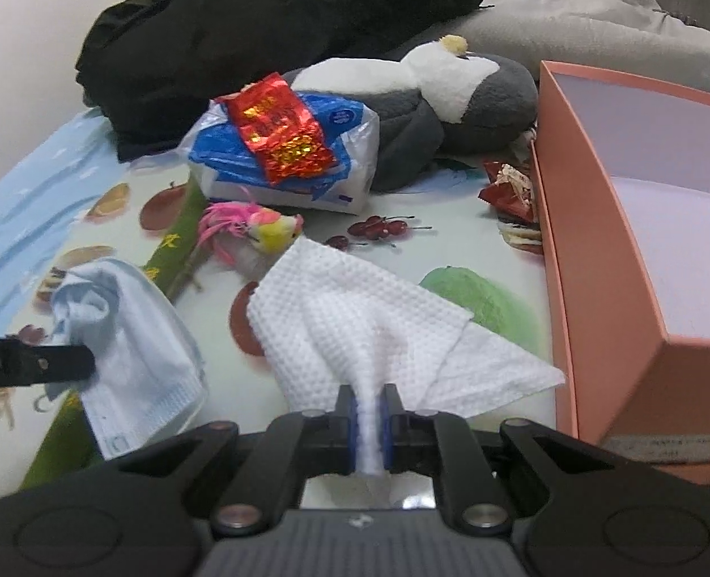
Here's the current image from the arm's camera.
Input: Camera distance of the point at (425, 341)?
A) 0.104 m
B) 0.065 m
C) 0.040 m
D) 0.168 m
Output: D
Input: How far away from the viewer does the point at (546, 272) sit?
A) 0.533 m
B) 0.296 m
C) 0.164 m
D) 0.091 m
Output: B
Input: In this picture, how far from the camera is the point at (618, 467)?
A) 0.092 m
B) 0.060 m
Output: B
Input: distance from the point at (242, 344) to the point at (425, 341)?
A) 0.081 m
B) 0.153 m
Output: B
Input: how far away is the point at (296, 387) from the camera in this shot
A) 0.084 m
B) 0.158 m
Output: B
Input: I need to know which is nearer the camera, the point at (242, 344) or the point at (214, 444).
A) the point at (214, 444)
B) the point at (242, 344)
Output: A
